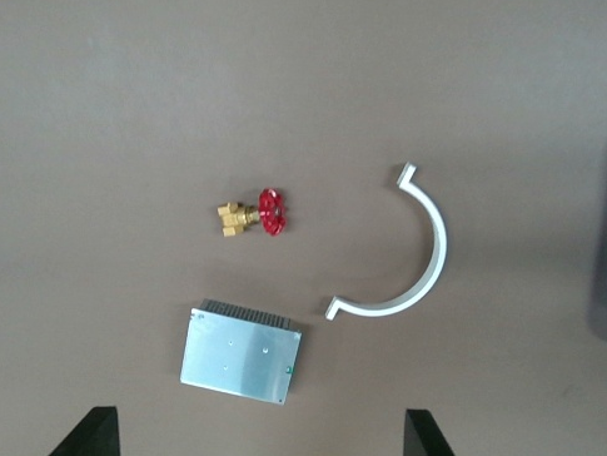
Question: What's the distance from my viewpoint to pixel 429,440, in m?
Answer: ~0.127m

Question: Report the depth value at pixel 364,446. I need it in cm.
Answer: ~62.9cm

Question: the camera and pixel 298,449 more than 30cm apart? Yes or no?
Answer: Yes

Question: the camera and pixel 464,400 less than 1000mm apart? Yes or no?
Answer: Yes

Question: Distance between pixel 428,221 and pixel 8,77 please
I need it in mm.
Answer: ~503mm

